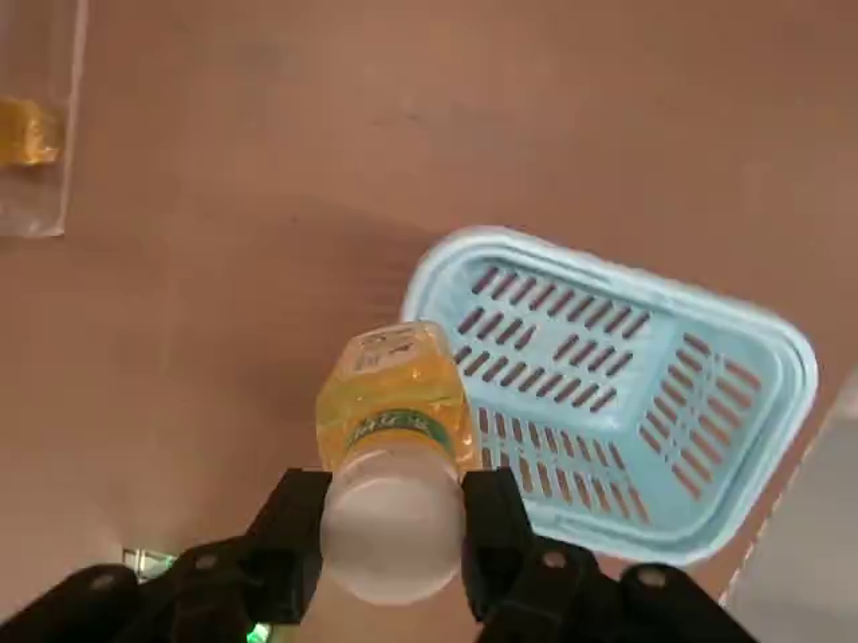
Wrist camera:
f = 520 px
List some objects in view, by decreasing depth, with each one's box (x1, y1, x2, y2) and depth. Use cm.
1. light blue plastic basket: [402, 228, 818, 565], 59.1 cm
2. clear plastic container: [0, 0, 87, 237], 49.4 cm

